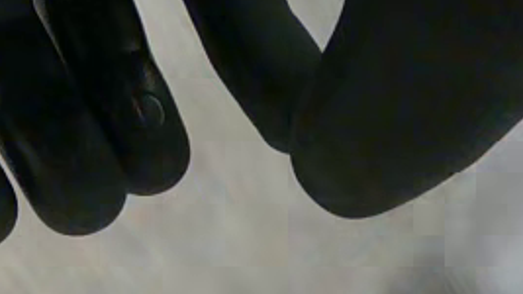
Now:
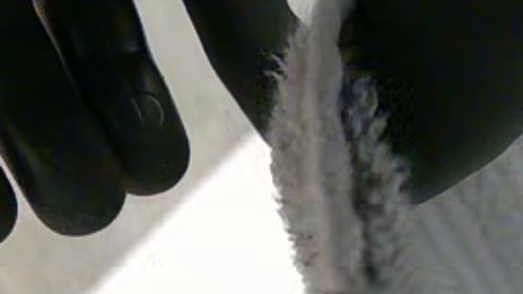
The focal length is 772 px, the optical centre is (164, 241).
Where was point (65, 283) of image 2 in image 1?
out of view
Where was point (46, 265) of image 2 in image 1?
out of view
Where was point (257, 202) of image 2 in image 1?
out of view
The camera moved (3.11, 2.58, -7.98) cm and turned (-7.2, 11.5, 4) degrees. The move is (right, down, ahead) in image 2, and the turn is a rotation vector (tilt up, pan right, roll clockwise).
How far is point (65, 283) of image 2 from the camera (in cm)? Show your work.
In image 1: out of view, so can't triangulate
Depth by eye ~ 66.1 cm
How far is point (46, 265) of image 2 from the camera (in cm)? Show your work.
In image 1: out of view, so can't triangulate
Depth by eye ~ 65.2 cm
